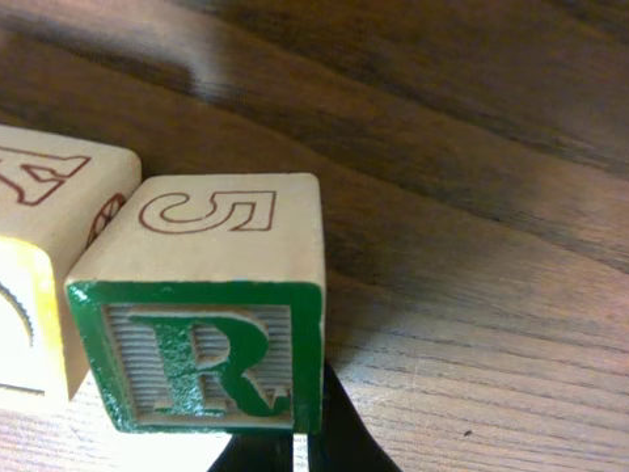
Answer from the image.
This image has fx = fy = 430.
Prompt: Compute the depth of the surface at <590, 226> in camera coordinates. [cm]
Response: 7.9 cm

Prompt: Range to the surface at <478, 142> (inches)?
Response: 2.8 in

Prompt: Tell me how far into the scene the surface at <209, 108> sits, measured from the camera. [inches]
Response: 2.6 in

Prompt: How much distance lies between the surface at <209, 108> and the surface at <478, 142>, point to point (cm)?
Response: 4.4 cm

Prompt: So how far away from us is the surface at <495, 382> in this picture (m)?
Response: 0.099 m

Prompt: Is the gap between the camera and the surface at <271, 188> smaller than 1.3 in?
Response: no

